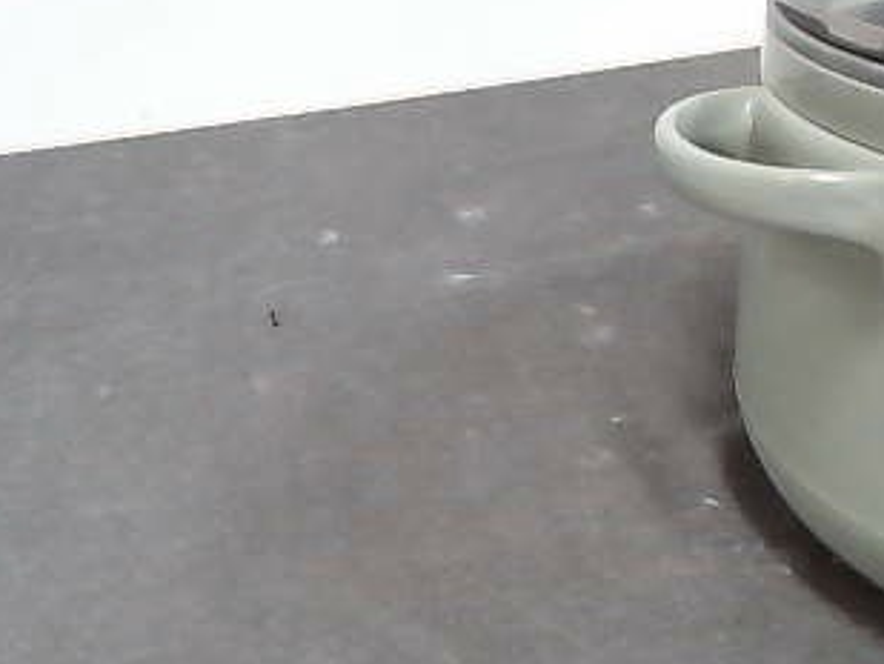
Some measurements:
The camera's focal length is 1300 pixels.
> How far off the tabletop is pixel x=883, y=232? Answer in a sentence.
Relative to the tabletop, the height of pixel x=883, y=232 is 0.110 meters.
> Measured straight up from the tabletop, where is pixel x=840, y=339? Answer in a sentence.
Pixel x=840, y=339 is 0.078 meters above the tabletop.
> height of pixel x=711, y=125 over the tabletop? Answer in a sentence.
Pixel x=711, y=125 is 0.115 meters above the tabletop.
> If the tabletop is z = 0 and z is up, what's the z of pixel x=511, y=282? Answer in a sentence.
Pixel x=511, y=282 is 0.000 meters above the tabletop.
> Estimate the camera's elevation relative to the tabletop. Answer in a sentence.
The camera is 0.210 meters above the tabletop.
